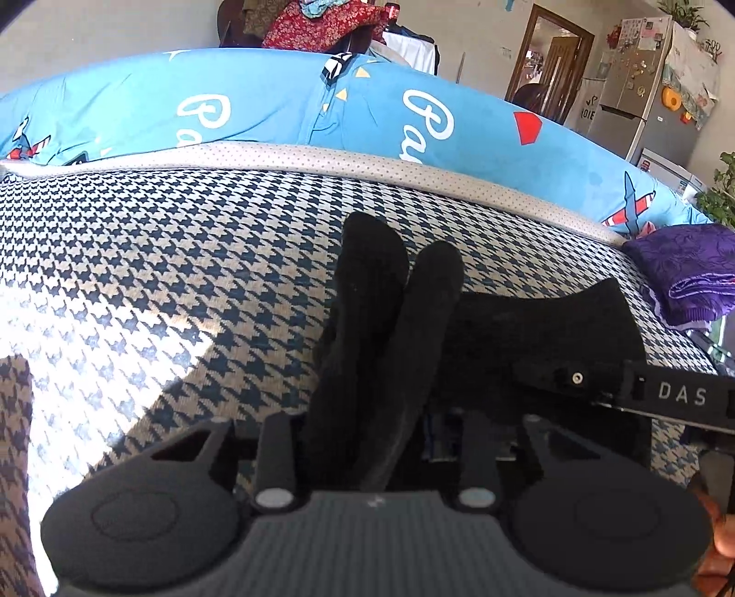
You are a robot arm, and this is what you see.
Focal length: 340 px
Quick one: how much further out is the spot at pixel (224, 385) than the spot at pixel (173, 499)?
0.136 m
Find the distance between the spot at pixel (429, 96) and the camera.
0.419 m
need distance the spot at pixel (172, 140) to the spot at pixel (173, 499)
0.482 m
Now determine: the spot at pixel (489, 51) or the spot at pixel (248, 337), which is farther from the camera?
The spot at pixel (489, 51)
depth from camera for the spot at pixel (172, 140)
0.364 m
